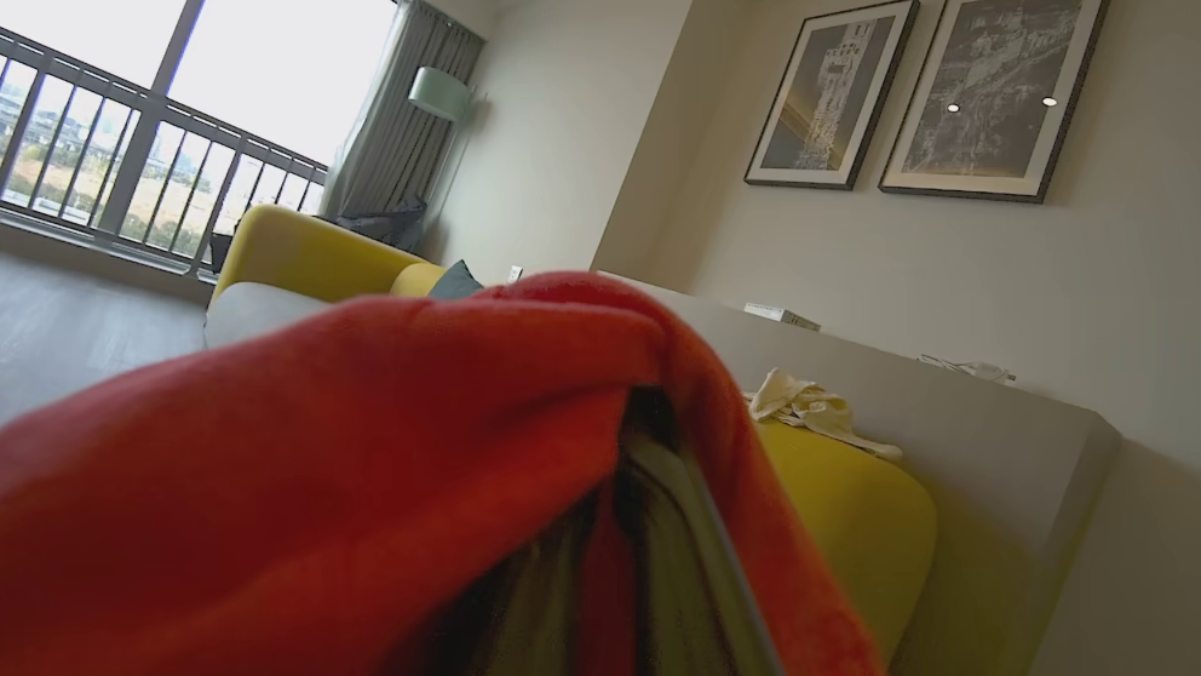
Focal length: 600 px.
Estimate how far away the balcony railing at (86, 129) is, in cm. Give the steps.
Real size ≈ 70.3 cm
Endpoints: (52, 223), (108, 73)
Size in pixels = sqrt((108 - 52)^2 + (223 - 73)^2) = 160 px
Distance = focal length * real size / size in pixels = 600 * 70.3 / 160 = 263.6 cm
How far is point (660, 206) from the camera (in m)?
2.060
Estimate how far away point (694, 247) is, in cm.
196.1
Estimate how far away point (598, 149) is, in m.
2.129
